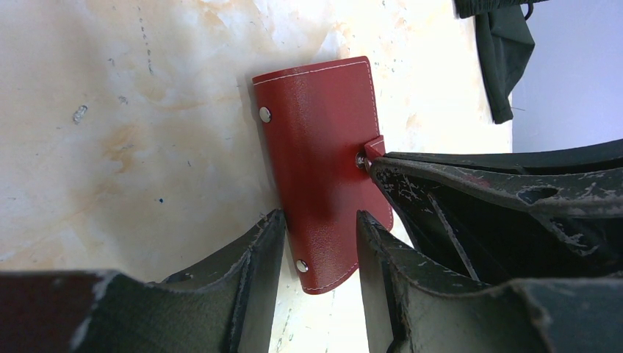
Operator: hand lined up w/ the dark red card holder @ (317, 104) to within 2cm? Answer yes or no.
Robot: no
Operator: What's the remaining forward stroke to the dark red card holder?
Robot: ~3.5cm
